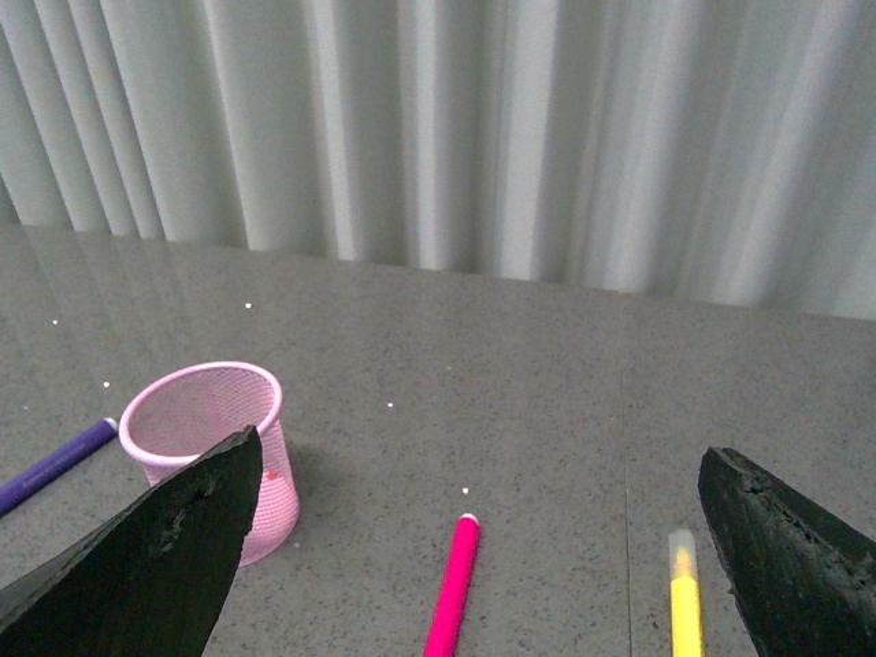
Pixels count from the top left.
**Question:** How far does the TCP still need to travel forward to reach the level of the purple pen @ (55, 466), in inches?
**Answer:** 8.6

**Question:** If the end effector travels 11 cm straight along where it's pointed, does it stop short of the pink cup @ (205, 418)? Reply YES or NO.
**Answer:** YES.

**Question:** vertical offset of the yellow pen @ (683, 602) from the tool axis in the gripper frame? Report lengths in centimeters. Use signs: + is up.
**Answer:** -20.9

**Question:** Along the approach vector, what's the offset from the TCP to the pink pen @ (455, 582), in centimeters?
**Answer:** 12.4

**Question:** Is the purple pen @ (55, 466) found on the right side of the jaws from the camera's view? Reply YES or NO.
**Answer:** NO.

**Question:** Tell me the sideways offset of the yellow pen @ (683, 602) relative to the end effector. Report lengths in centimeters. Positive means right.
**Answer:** 12.8

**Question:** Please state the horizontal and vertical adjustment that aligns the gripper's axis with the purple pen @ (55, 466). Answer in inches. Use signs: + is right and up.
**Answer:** -11.4, -8.3

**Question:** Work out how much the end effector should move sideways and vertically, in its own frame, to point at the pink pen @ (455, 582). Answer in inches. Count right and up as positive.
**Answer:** 0.1, -8.3

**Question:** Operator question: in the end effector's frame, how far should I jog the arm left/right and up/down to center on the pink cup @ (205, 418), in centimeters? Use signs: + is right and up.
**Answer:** -16.0, -15.5

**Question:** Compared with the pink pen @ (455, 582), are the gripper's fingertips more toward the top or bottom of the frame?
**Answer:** Top.

